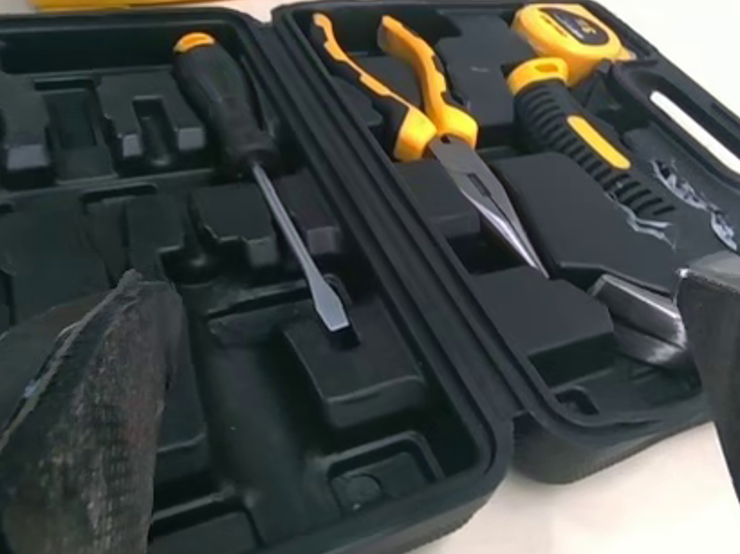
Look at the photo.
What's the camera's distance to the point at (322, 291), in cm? ~21.1 cm.
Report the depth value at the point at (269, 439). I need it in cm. ~18.3 cm.
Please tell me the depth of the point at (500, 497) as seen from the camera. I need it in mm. ~193 mm.
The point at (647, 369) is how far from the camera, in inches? ~8.6 in.
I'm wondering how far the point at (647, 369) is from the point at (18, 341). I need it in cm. ~19.0 cm.
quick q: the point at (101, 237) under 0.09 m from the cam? Nope.
